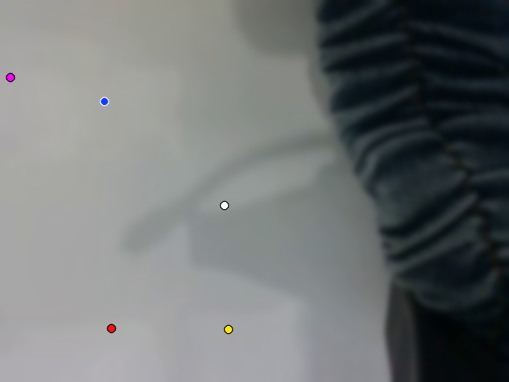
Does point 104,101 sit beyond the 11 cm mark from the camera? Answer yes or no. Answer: yes
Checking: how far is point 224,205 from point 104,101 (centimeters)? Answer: roughly 4.6 cm
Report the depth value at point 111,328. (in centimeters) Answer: roughly 15.8 cm
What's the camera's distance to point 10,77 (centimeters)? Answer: roughly 14.6 cm
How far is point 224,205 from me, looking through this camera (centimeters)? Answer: roughly 14.8 cm
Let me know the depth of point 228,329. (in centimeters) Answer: roughly 15.5 cm
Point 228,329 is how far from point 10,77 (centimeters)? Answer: roughly 10.1 cm
